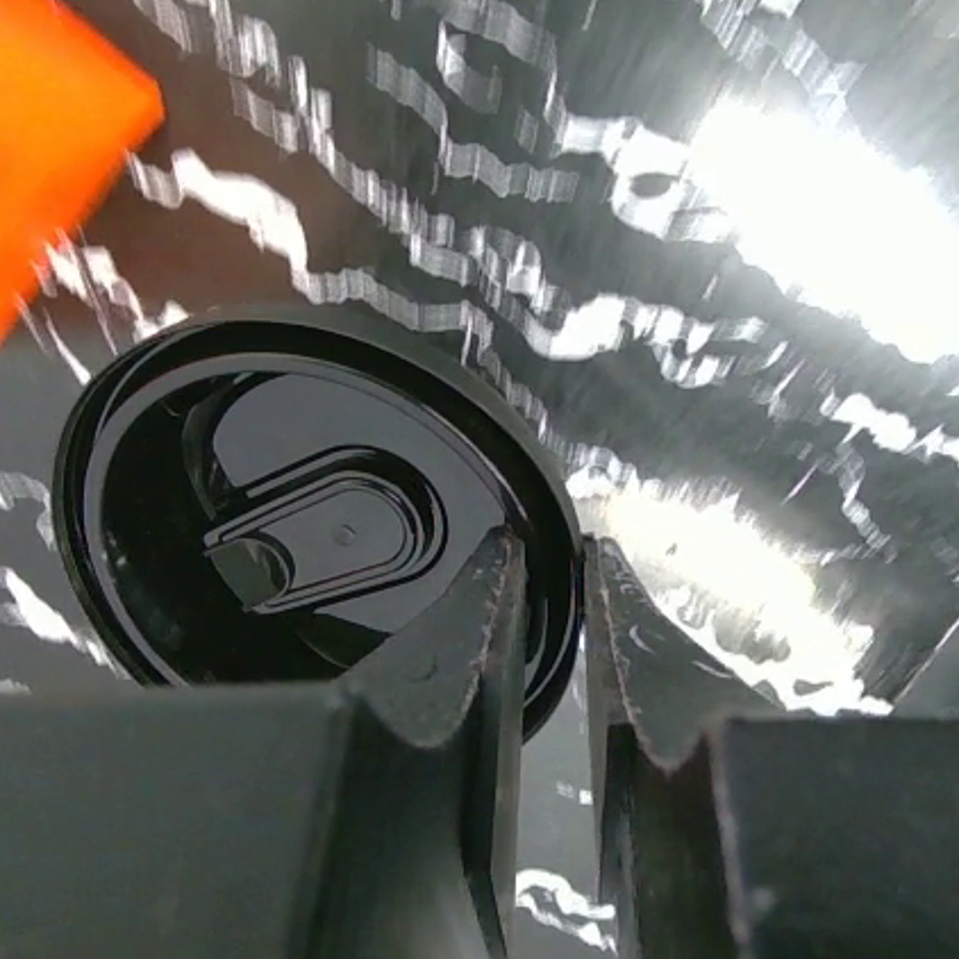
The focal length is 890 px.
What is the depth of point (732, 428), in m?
0.32
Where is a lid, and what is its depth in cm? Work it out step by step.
Position in the image: (280, 480)
Opposite edges: (58, 469), (578, 542)
Size in the image = √((578 - 58)² + (542 - 469)²) = 525 px
True size ≈ 8.6 cm
Distance from the camera = focal length · true size / size in the image = 890 · 8.6 / 525 = 14.6 cm
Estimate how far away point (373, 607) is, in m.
0.17
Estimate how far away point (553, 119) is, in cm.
30.3
